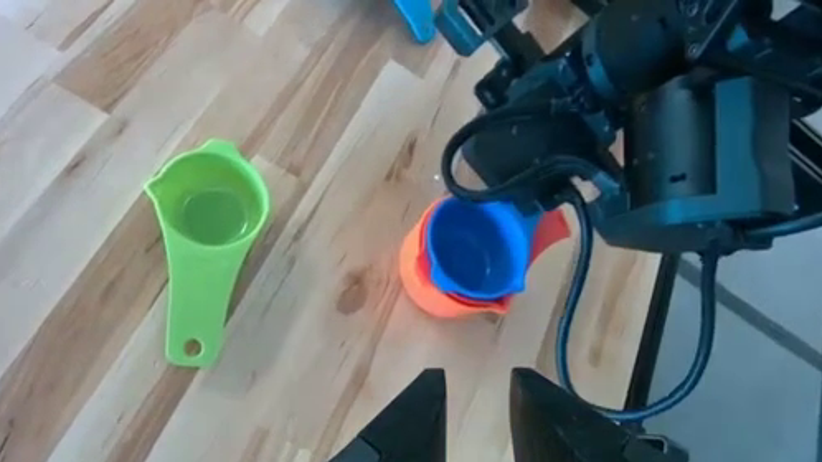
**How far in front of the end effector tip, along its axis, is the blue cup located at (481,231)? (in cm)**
25.6 cm.

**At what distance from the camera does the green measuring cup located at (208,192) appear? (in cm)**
35.3 cm.

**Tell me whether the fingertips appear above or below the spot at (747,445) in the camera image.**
Above.

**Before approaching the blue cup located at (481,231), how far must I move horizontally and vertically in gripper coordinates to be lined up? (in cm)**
Right 2.0 cm / down 2.3 cm.

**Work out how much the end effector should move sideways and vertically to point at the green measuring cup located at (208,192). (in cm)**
Left 16.1 cm / up 0.3 cm.

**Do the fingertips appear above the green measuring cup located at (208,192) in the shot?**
No.

